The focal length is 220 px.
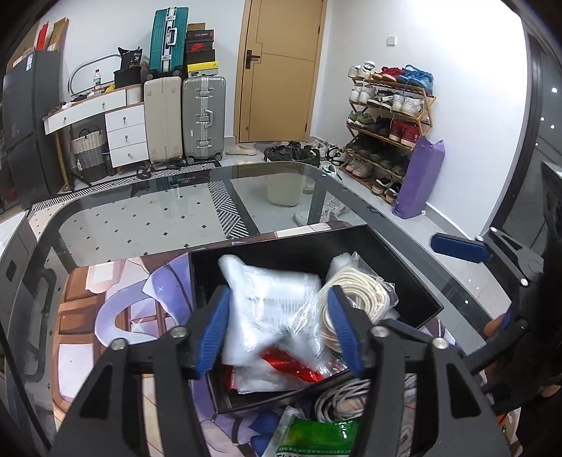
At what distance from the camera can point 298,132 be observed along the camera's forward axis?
2.439m

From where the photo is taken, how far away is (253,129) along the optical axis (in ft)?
7.157

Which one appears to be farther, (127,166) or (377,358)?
(127,166)

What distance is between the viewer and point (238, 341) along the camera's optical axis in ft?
0.314

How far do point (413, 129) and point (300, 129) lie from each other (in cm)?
157.6

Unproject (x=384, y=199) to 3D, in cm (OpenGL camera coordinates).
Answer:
(77.2, 25.5, -145.9)

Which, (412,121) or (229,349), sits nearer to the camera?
(229,349)

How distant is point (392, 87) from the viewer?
1.129 m

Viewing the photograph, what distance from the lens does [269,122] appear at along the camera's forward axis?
2206 mm

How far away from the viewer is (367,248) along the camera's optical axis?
208 mm

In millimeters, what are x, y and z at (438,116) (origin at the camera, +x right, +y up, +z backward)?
(1103, 818, -1035)

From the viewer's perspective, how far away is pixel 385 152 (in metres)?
1.430

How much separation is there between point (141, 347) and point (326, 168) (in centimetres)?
149.8

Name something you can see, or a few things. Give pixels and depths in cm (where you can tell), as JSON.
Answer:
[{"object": "patterned mat", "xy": [106, 317], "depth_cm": 16.0}, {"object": "black box", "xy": [404, 288], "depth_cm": 16.7}, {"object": "red packet", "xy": [292, 366], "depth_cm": 12.3}, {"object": "white plastic bag", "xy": [270, 301], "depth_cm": 11.8}, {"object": "green packet", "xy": [317, 436]}]

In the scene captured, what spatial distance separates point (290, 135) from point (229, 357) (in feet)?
8.688

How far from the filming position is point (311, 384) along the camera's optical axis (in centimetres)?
9.0

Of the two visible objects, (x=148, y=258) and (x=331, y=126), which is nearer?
(x=148, y=258)

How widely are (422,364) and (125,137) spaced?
1.929 metres
